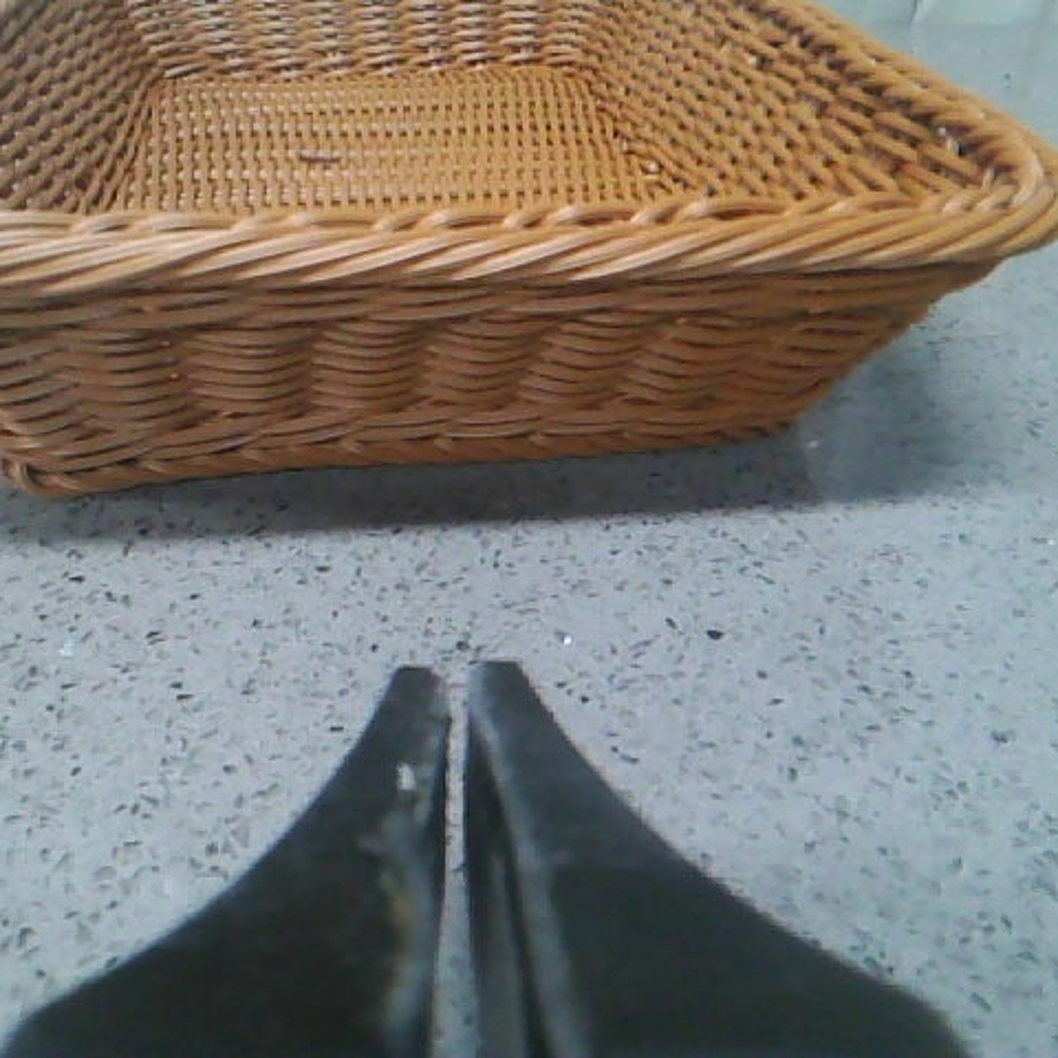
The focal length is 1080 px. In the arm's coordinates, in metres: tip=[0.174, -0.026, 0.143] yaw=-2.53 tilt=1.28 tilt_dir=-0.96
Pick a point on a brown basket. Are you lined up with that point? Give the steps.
Brown basket: at (170, 236)
Going straight down, the gripper lands at: (436, 981)
Error right in the picture ≈ -0.045 m
Error up in the picture ≈ 0.086 m
Picture right, in the arm's axes = (cos(yaw), sin(yaw)) = (cos(-2.53), sin(-2.53)) = (-0.819, -0.574)
Picture up, in the arm's axes = (-sin(yaw), cos(yaw)) = (0.574, -0.819)
Move = error right · picture right + error up · picture up = -0.045 · (-0.819, -0.574) + 0.086 · (0.574, -0.819) = (0.086, -0.045) m
Target = tip + move = (0.174, -0.026) + (0.086, -0.045) = (0.260, -0.071) m
Length of the move = √(0.086² + (-0.045)²) = 0.097 m
Lined up (within 0.02 m)? 0.097 ≥ 0.02, so no
